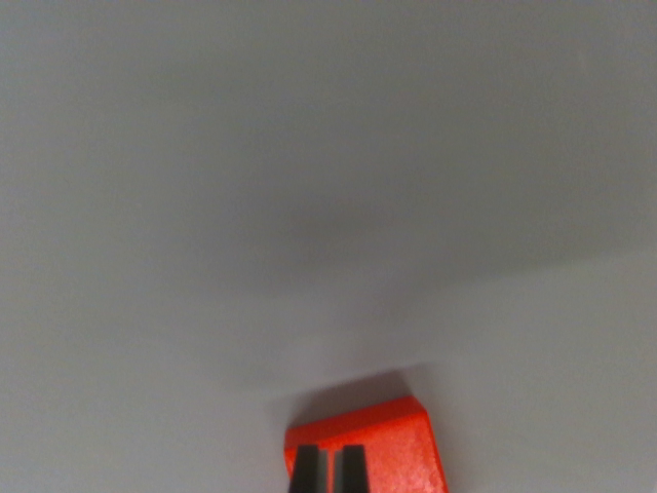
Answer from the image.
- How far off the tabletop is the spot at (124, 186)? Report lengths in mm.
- 0 mm.
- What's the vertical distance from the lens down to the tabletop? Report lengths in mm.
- 204 mm.
